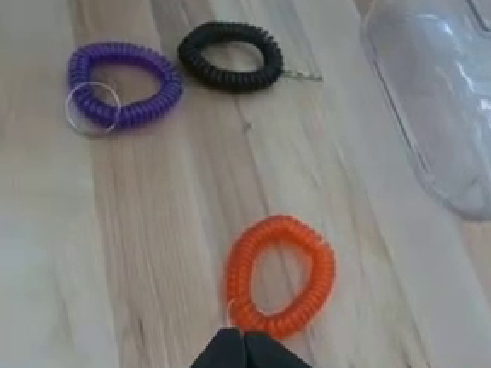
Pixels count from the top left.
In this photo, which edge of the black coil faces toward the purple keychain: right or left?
Left
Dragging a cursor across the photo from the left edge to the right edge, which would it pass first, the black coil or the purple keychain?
The purple keychain
